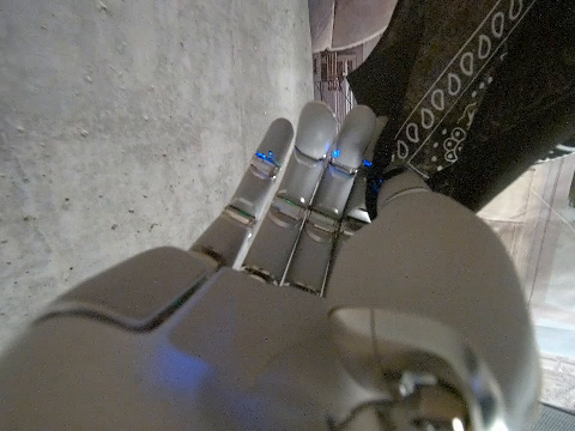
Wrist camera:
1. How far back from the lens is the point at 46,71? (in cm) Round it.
Around 34 cm
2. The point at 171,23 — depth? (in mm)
Around 445 mm
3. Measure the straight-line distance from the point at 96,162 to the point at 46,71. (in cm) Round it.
Around 10 cm
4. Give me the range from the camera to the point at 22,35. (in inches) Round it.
Around 13 in
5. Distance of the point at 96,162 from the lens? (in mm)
Around 391 mm
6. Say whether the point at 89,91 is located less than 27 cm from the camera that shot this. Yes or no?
No
